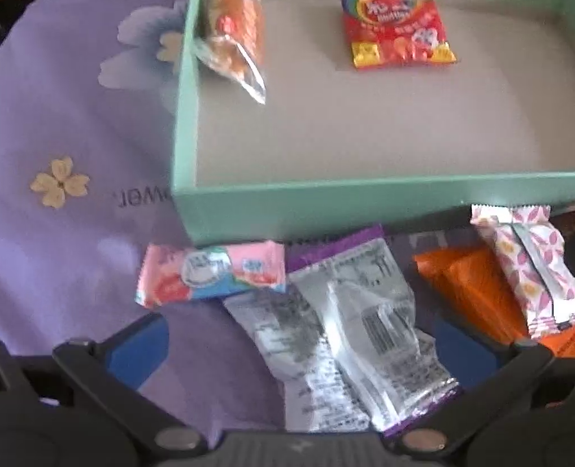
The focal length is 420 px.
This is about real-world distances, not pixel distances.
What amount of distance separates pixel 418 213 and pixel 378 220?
2.2 cm

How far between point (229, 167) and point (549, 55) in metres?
0.332

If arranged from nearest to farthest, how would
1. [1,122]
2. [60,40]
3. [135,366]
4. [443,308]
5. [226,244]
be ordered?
[135,366], [443,308], [226,244], [1,122], [60,40]

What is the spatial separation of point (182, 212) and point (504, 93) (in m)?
0.268

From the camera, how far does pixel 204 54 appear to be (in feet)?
0.822

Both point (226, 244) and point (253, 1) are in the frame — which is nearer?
point (226, 244)

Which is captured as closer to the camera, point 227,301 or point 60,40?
point 227,301

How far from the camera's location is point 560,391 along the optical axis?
0.074m

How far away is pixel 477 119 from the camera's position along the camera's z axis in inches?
10.96

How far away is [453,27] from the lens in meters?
0.330

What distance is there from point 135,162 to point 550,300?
24.9 cm

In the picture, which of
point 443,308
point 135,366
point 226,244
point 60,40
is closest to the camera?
point 135,366

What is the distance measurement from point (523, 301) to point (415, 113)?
0.517 ft

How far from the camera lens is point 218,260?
0.697ft

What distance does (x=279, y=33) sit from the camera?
30.8 cm

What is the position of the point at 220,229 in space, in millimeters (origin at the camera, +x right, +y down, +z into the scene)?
(-34, -2, 211)

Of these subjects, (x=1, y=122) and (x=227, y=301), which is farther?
(x=1, y=122)

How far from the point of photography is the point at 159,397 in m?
0.190

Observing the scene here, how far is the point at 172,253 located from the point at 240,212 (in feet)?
0.176

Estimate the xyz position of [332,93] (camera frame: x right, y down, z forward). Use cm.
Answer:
(3.1, -9.8, 28.1)

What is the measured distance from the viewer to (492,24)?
0.340 metres

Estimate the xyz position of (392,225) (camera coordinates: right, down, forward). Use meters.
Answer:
(0.058, -0.004, 0.227)

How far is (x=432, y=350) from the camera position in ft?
0.583
